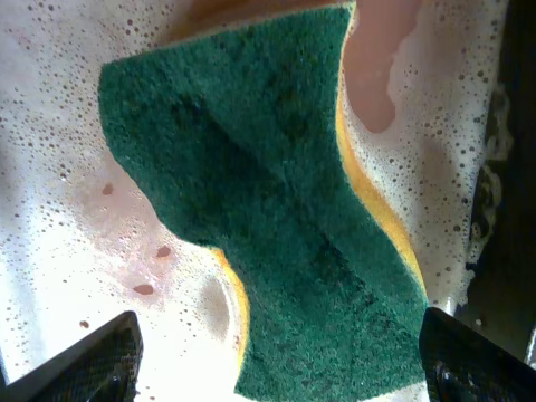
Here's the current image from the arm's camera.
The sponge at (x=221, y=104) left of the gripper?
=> Yes
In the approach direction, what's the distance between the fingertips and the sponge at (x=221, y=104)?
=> 20 mm
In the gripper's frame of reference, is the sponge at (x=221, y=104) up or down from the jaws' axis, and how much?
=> Up: 54 mm
